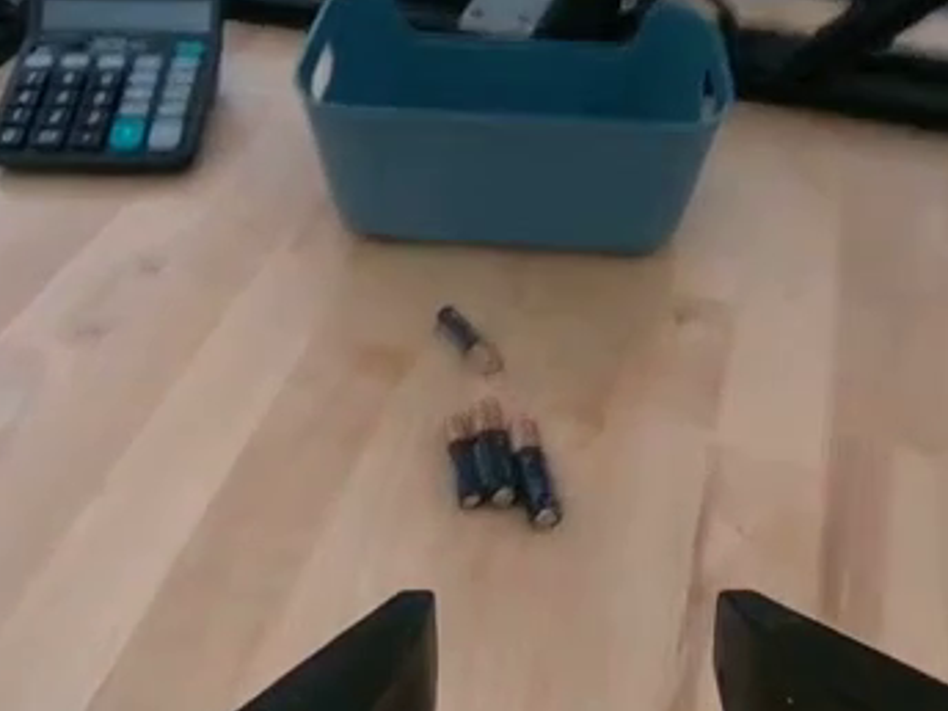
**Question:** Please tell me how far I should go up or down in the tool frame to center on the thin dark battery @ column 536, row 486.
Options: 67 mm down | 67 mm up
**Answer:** 67 mm down

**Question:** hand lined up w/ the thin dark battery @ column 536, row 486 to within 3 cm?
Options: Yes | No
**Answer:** No

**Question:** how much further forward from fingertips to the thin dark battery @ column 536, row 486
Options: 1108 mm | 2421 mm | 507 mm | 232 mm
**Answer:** 232 mm

